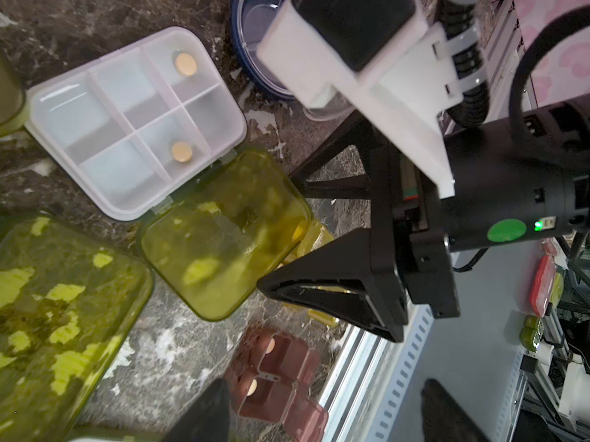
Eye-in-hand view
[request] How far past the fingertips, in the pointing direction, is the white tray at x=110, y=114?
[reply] About 92 millimetres
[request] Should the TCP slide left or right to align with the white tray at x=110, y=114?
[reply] Left
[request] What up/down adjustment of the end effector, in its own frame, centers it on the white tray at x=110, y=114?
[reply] Up by 68 millimetres
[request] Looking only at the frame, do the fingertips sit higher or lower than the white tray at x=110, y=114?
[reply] Lower
